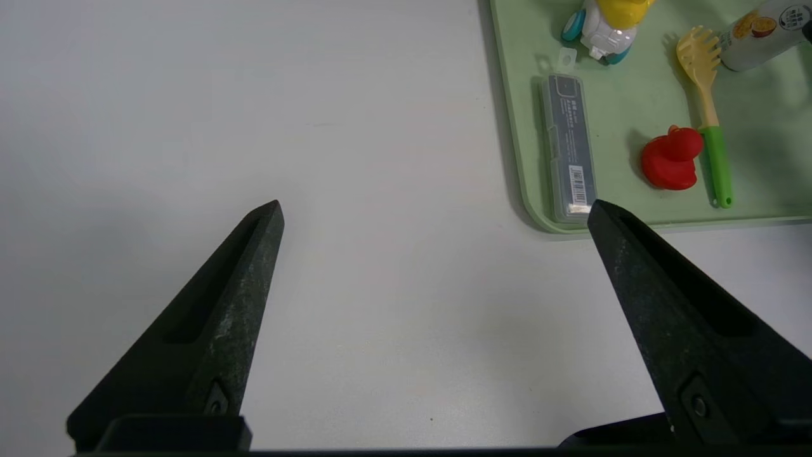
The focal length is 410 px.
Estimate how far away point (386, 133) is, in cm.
30.7
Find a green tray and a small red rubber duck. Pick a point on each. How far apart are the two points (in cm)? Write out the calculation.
Green tray: pixel (641, 96), depth ≈ 37.6 cm
Small red rubber duck: pixel (672, 150), depth ≈ 33.5 cm
Gap in the image plane ≈ 5.7 cm
Depth gap = 37.6 - 33.5 = 4.1 cm
Total distance = √(gap in the image plane² + depth gap²) = √(5.7² + 4.1²) = 7.0 cm
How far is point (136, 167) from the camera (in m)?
0.261
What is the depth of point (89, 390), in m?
0.231
